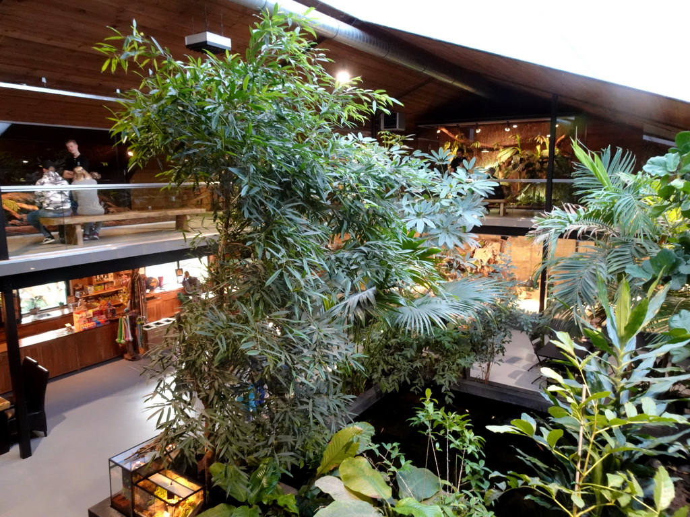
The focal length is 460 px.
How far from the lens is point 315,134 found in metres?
2.74

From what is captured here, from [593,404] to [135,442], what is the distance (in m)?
4.72

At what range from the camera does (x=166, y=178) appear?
6.03 metres

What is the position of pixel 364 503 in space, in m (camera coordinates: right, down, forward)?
(0.10, 1.19, 2.21)

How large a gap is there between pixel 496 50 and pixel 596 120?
549 cm

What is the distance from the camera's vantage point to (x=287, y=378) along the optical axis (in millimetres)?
2734

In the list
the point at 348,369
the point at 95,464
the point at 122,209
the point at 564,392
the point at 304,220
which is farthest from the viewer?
the point at 122,209

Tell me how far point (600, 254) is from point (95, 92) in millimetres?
6191

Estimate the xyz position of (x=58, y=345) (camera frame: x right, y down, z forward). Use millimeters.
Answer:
(-4230, 1291, 6781)

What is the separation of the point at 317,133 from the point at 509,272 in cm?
373

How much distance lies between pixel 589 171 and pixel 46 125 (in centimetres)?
598

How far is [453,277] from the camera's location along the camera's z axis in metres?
5.65

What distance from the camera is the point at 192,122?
2.40 m

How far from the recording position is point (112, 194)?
17.5 feet

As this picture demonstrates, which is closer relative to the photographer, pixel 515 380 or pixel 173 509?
pixel 173 509

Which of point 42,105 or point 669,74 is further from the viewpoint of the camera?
point 42,105

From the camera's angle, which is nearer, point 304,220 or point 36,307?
point 304,220

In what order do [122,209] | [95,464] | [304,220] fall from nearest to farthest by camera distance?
[304,220], [95,464], [122,209]

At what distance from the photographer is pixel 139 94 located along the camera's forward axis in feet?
7.90

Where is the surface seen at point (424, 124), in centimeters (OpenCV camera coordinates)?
(176, -296, 1010)

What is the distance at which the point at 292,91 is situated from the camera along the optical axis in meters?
2.75

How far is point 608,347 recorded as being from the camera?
2029 mm

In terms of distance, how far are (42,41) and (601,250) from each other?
18.1 feet
